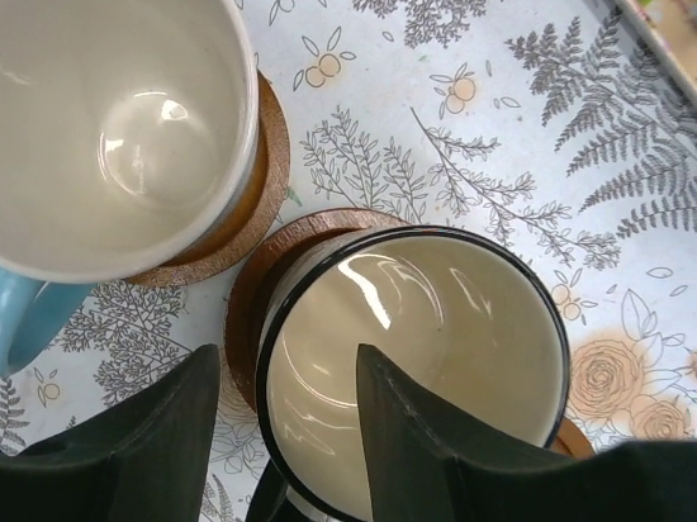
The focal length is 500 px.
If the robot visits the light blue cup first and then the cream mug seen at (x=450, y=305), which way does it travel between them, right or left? Right.
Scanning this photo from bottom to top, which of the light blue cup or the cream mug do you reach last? The light blue cup.
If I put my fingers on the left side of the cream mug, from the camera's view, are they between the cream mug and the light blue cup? Yes.
